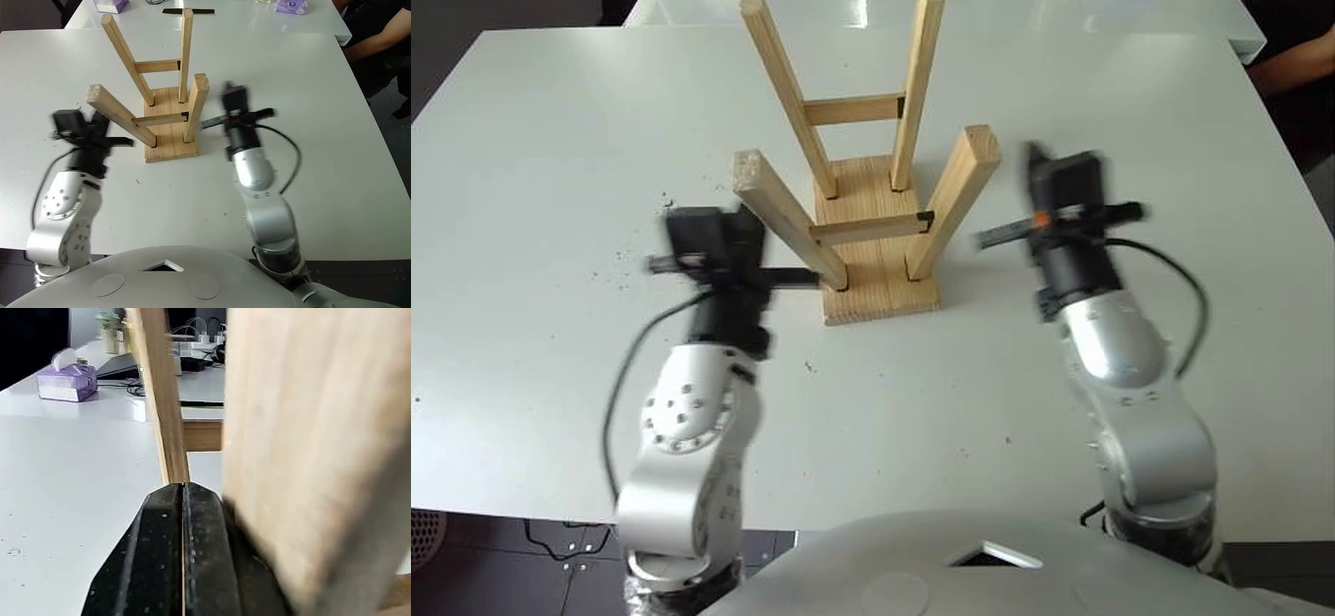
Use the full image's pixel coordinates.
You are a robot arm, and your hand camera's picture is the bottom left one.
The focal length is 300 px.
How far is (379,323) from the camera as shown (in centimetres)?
4.5

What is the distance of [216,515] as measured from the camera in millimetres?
74

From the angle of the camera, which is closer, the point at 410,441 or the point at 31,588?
the point at 410,441

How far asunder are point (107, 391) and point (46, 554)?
1.915 feet

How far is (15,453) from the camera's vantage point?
0.436 metres

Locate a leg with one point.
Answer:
(312, 413)

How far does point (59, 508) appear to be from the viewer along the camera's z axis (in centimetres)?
33.5

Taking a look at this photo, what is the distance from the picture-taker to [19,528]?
298mm

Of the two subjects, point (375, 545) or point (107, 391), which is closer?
point (375, 545)

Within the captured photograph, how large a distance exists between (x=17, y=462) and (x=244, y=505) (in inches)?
17.54

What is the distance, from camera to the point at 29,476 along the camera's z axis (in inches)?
15.17

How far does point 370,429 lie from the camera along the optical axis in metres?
0.050

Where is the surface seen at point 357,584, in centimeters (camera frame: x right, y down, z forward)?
(3.2, 2.6, 6.6)

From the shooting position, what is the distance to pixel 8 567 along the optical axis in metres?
0.254

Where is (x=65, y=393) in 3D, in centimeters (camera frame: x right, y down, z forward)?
(-32.3, -15.7, 66.7)

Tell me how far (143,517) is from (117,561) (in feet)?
0.041

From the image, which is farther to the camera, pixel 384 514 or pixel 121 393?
pixel 121 393
